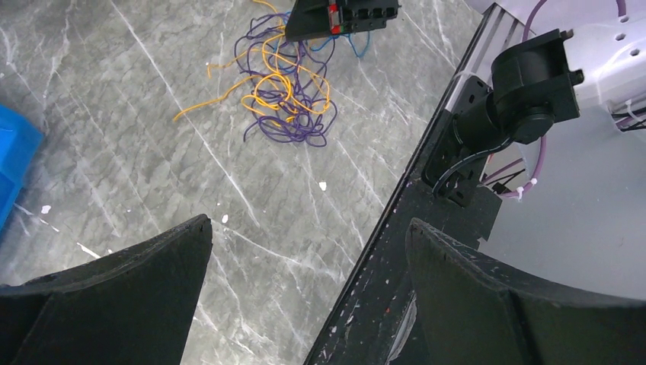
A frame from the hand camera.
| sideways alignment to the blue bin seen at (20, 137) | left: 21.3 cm |
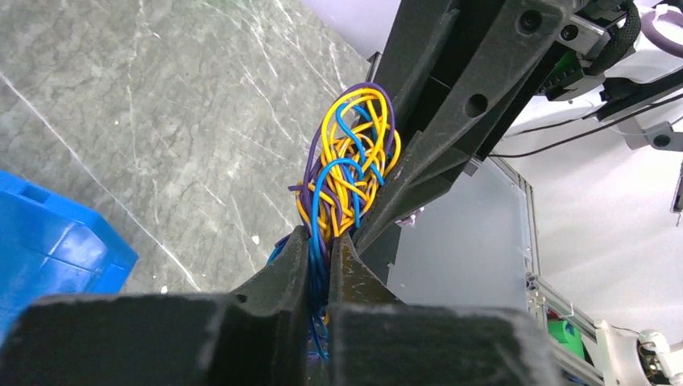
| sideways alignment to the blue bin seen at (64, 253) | left: 21.9 cm |
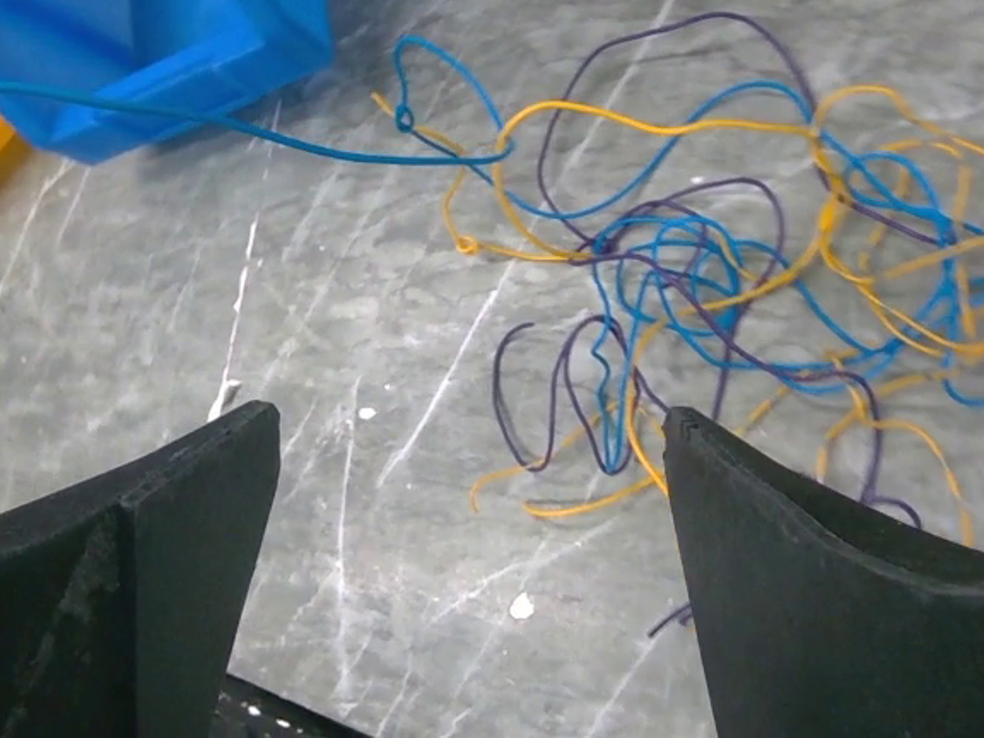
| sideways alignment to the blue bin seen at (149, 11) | left: 18.9 cm |
